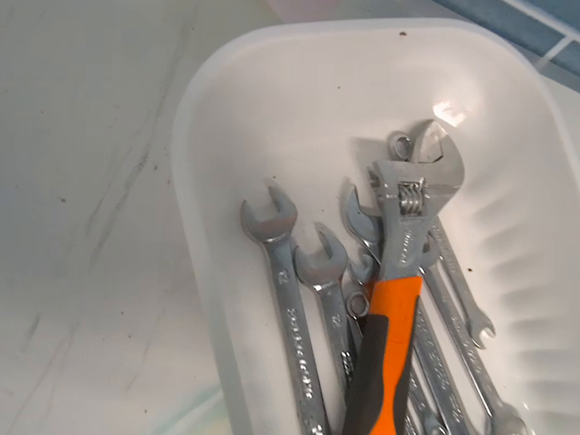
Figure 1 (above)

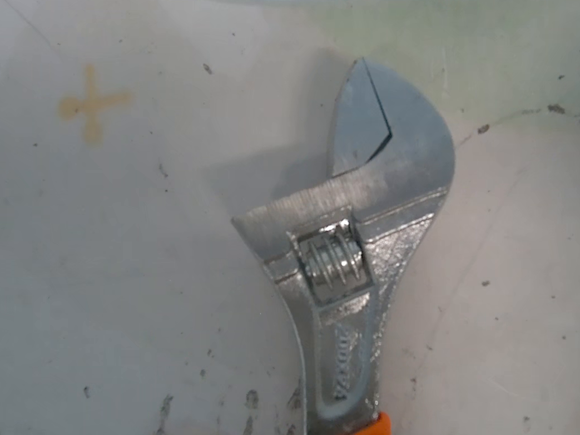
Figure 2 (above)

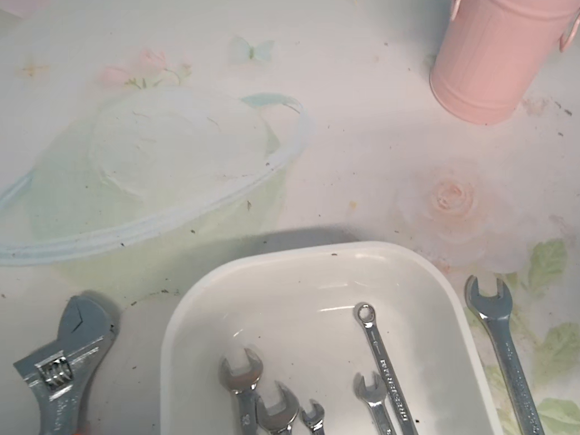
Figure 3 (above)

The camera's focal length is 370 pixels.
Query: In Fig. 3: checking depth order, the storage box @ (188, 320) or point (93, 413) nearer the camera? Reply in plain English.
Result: Between the storage box @ (188, 320) and point (93, 413), the lens is nearest to the storage box @ (188, 320).
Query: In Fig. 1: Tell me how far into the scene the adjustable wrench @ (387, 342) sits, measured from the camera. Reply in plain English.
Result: The camera sees the adjustable wrench @ (387, 342) at a depth of 15.9 cm.
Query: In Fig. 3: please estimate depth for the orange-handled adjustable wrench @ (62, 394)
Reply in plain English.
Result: The image puts the orange-handled adjustable wrench @ (62, 394) at a depth of 23.8 cm.
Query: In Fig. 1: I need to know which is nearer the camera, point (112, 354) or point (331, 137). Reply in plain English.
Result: In the comparison between point (112, 354) and point (331, 137), the closer to the camera is point (112, 354).
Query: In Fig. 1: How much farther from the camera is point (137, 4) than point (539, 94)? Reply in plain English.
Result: Behind point (539, 94), at a greater camera distance, sits point (137, 4), by 5.0 cm.
